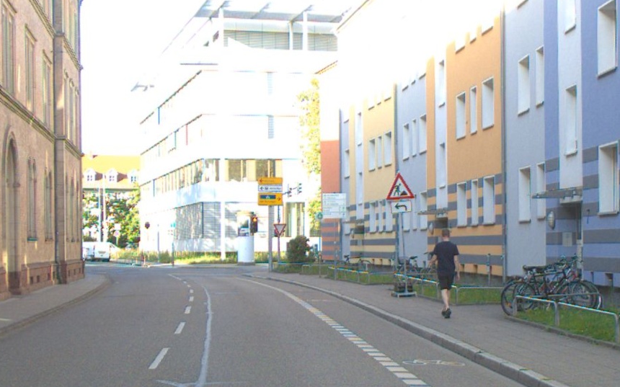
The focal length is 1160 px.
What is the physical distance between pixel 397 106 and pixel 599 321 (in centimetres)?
3159

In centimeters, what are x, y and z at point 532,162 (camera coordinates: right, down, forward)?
(575, -76, 3005)

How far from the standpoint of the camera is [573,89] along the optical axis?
2703cm

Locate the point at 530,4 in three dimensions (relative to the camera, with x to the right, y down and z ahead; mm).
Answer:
(5724, -4661, 30298)

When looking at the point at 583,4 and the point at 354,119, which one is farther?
the point at 354,119

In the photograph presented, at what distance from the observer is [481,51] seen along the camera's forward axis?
117 ft

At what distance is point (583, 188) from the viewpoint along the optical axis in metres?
25.7

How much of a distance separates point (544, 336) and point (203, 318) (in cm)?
876

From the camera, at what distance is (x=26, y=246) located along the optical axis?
1558 inches

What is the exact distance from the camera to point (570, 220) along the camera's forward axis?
27.5 m

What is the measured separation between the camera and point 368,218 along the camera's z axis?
5503 cm

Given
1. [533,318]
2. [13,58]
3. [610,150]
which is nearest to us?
[533,318]

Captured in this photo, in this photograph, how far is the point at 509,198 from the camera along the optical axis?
32687 millimetres

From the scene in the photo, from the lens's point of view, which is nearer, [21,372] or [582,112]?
[21,372]

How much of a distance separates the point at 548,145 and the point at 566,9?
324 cm

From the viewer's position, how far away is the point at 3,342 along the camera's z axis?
2071 centimetres

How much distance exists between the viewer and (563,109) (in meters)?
27.3

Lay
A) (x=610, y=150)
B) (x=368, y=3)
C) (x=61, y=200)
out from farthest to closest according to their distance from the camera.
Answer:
(x=368, y=3), (x=61, y=200), (x=610, y=150)

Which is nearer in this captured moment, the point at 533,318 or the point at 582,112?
the point at 533,318

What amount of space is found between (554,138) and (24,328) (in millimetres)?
12987

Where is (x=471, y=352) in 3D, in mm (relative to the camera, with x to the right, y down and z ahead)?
(2441, 2287, 17501)

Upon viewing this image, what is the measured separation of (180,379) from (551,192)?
45.8ft

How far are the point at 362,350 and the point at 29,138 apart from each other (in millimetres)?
25701
